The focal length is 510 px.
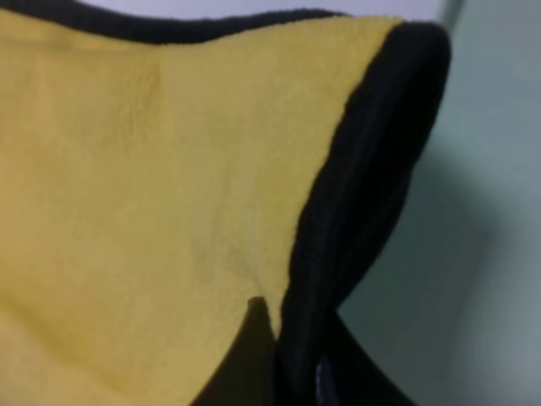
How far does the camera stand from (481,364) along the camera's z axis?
18.6 cm

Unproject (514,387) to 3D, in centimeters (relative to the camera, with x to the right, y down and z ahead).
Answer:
(8.6, 6.5, 18.5)

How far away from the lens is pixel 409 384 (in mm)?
186

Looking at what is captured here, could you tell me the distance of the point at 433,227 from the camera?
0.189 meters

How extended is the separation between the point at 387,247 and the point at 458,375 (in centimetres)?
5.1

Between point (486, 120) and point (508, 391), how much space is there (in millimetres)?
97

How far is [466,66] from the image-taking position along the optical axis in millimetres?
192

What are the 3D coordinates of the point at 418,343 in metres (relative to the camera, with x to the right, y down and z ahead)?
(0.052, 0.050, 0.187)

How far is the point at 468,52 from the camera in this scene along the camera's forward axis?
19.3 cm

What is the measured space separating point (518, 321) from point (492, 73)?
91 mm

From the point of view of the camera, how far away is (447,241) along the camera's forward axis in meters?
0.189

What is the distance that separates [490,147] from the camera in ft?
0.623

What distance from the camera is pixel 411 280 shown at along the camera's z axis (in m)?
0.188
